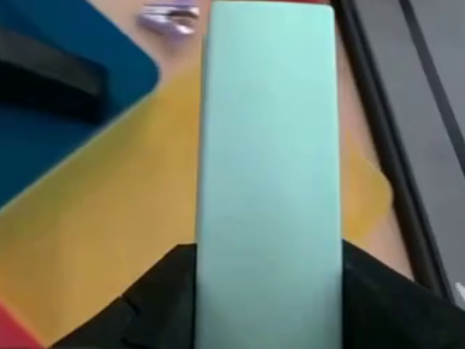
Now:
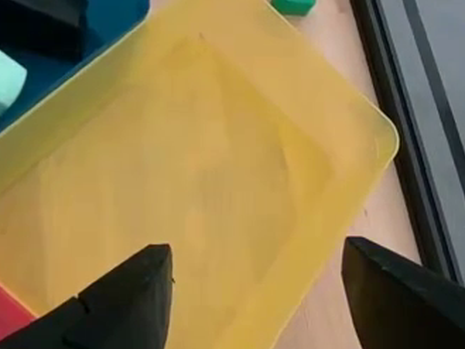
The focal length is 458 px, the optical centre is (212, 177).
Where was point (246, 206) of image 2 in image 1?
hidden
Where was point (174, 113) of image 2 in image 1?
[184, 169]
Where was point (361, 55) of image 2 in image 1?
[360, 114]
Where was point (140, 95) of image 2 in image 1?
[154, 153]
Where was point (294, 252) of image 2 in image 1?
hidden
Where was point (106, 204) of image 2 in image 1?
[120, 252]
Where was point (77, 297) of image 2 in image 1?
on the gripper
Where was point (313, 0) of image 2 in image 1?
hidden
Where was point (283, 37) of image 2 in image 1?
hidden
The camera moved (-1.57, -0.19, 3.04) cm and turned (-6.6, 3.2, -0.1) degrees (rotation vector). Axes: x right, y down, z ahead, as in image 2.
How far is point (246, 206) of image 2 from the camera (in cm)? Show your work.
Match in image 1: hidden, so can't triangulate
Depth by eye ≈ 34.5 cm
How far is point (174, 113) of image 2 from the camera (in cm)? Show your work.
Match in image 1: (184, 169)
Lens distortion: small
With the camera's turn undone = (184, 169) rotated by (6.6, -3.2, 0.1) degrees = (158, 116)
Parallax in x = 158 − 174 = -16 px
Pixels from centre = 158 − 212 = -54 px
Depth = (focal length × move right − pixels from centre × move ahead) / parallax = (458 × (-1.57) − (-54) × 3.04) / (-16) = (-719.06 − (-164.16)) / (-16) = -554.9 / (-16) = 34.7 cm
